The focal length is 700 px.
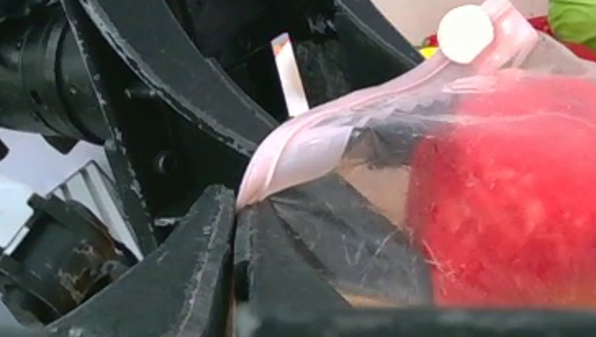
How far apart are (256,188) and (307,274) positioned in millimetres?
39

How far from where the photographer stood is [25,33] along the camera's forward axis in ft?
0.819

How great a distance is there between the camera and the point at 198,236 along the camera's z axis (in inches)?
4.52

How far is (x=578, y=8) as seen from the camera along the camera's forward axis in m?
0.493

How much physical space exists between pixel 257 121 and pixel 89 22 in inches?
1.98

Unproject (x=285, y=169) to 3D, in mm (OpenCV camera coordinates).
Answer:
(-3, 0, 137)

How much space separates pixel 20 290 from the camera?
0.483 metres

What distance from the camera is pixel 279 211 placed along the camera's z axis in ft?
0.428

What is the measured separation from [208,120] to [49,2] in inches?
4.49

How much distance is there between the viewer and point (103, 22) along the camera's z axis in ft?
0.558

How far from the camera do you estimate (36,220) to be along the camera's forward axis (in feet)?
1.629

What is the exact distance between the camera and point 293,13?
0.777ft

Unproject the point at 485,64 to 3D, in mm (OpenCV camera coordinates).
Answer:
(49, -28, 186)

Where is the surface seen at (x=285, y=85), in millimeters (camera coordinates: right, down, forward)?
(-5, -29, 246)

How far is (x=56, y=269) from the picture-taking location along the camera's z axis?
0.493 meters

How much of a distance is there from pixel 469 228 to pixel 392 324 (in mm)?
122
